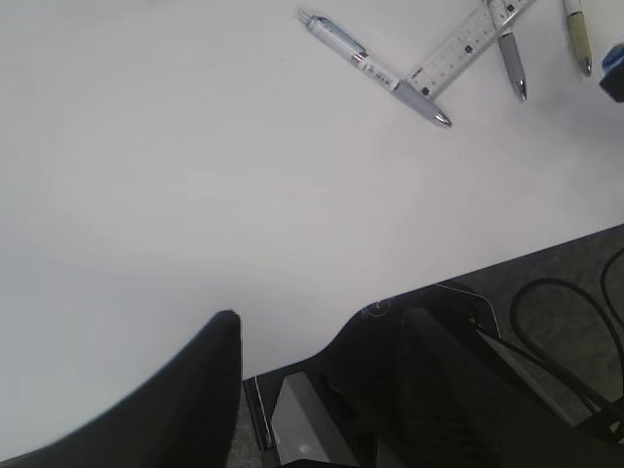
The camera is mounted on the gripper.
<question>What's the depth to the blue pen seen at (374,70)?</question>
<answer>37 centimeters.</answer>
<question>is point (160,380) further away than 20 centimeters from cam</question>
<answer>Nope.</answer>
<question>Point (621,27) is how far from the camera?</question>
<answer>43 centimeters.</answer>
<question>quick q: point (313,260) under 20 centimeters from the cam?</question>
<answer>Nope.</answer>
